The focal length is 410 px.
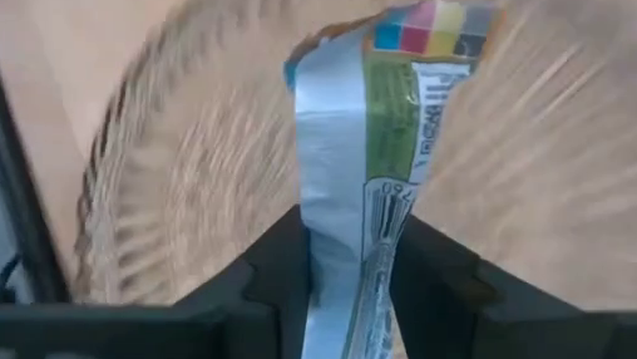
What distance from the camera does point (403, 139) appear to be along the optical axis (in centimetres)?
8.1

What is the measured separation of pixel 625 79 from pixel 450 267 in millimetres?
217

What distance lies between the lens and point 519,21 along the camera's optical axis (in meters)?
0.236

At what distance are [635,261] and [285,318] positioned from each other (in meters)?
0.214

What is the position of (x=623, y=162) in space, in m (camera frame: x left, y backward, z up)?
(-0.160, -0.216, 0.009)

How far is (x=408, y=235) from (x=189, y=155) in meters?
0.207

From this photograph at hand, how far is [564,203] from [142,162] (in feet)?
0.842

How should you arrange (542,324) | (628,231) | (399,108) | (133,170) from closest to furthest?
(542,324) < (399,108) < (628,231) < (133,170)

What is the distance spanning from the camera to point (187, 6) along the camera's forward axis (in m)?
0.282

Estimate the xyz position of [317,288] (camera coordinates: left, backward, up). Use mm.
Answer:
(0, -92, -24)

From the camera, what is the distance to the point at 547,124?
0.226 m

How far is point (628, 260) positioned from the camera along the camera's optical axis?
0.687 ft

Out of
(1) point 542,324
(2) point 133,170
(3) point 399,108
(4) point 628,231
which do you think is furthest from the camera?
(2) point 133,170

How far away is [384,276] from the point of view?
3.58 inches

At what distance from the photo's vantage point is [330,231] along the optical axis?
0.287ft

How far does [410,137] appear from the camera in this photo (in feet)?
0.265

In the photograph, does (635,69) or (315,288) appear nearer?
(315,288)

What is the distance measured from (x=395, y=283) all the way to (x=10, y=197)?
12.39 inches

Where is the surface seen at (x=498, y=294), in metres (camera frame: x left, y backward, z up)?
(-0.028, -0.065, -0.018)

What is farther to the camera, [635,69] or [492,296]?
[635,69]

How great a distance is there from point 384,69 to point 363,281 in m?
0.046

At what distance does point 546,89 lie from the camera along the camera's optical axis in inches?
8.99

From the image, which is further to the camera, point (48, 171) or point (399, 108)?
point (48, 171)
